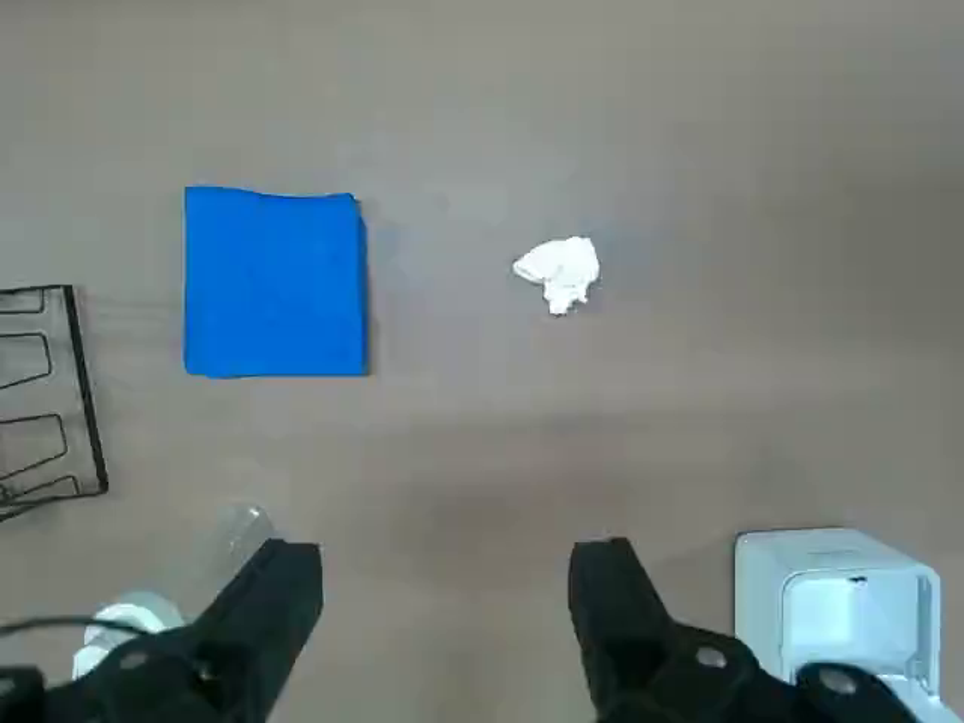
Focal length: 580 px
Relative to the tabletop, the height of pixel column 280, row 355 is 2.6 centimetres.
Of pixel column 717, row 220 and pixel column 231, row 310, pixel column 717, row 220 is lower.
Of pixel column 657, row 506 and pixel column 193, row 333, pixel column 193, row 333 is higher.
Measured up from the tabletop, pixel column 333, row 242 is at 2.5 centimetres.
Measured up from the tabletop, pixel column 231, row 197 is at 2.4 centimetres.
